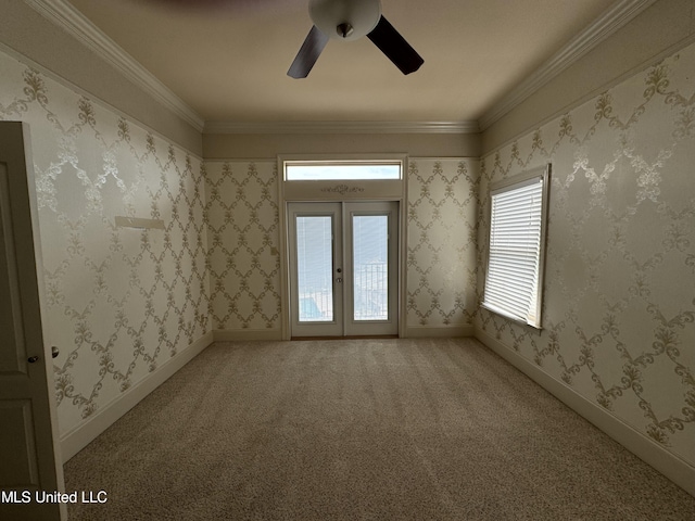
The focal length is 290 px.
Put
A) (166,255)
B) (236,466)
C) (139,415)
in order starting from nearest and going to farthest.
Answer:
1. (236,466)
2. (139,415)
3. (166,255)

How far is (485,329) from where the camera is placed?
3730 mm

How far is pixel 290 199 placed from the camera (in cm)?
386

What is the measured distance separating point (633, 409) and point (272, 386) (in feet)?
8.85

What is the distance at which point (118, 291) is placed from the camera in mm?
2342

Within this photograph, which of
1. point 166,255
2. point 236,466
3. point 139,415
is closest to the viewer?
point 236,466

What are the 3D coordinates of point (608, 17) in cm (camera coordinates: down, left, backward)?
(-158, -170, -192)

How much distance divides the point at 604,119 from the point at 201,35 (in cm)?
289

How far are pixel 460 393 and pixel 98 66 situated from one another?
3884mm

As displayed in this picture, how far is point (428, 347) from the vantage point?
3.69m

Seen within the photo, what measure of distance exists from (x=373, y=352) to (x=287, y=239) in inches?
71.4

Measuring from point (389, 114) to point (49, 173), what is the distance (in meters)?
3.15

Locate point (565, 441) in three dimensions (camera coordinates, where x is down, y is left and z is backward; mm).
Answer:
(1216, -1464, -1980)

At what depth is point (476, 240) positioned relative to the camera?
13.0 ft

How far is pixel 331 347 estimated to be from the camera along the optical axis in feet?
12.3

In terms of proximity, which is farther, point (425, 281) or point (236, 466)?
point (425, 281)

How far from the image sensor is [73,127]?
195 centimetres

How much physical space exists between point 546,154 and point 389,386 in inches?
100

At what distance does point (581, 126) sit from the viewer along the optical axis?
88.6 inches

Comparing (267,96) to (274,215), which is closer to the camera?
(267,96)

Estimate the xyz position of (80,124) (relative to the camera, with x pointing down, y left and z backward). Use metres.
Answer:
(-0.93, 1.82, -2.01)

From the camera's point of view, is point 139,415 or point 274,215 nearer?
point 139,415

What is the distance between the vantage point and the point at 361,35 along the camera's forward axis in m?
1.58
